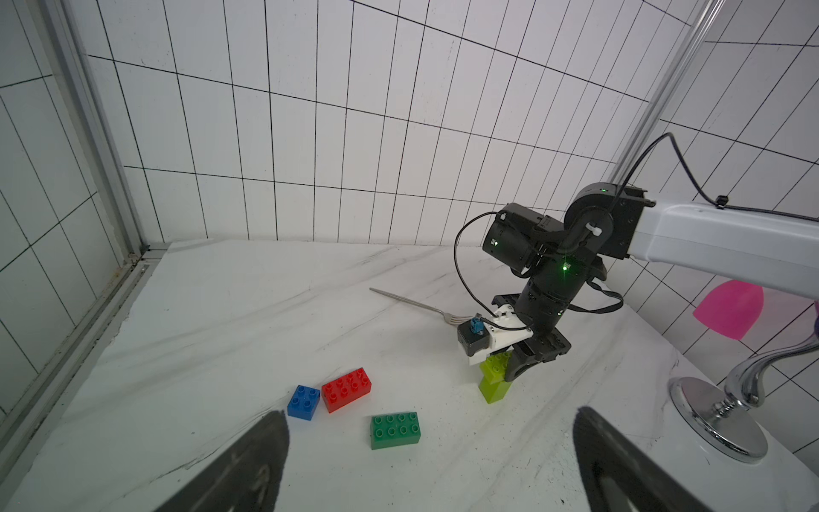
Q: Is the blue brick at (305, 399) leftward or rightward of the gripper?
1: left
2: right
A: 1: left
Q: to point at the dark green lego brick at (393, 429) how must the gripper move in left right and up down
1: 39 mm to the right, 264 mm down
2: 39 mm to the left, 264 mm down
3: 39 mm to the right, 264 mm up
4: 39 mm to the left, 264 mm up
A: 2: 39 mm to the left, 264 mm down
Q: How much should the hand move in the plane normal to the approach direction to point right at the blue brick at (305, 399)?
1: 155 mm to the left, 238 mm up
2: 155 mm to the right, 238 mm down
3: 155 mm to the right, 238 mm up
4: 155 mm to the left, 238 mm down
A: 4: 155 mm to the left, 238 mm down
